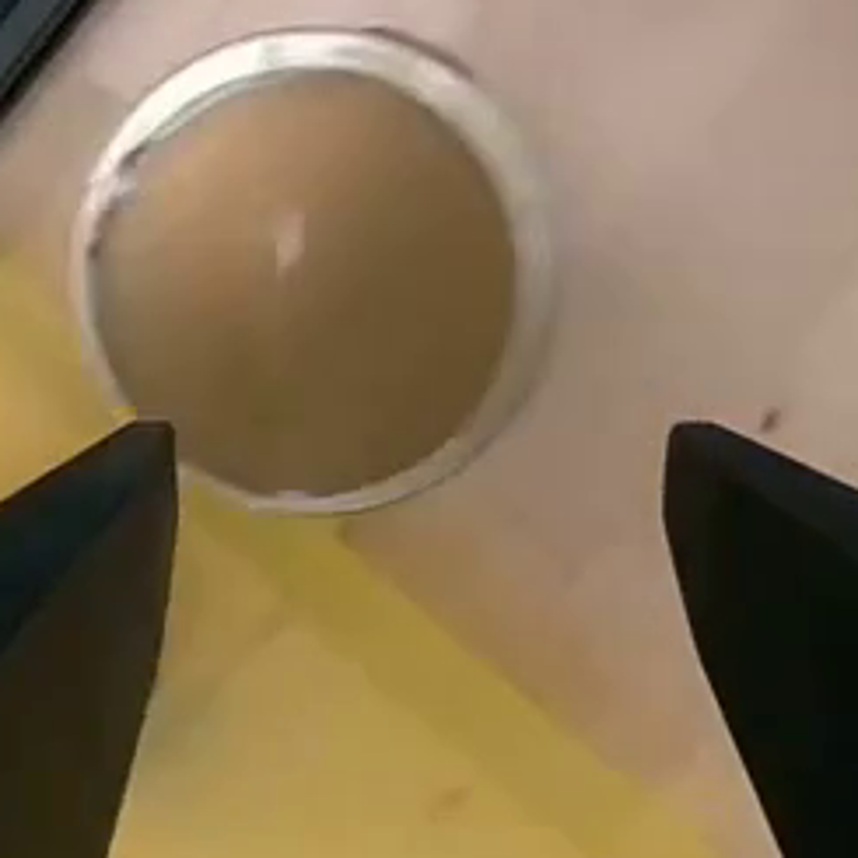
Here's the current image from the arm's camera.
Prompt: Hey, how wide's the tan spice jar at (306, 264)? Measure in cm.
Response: Approximately 5.6 cm.

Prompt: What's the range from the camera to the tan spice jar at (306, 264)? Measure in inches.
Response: Approximately 5.2 in.

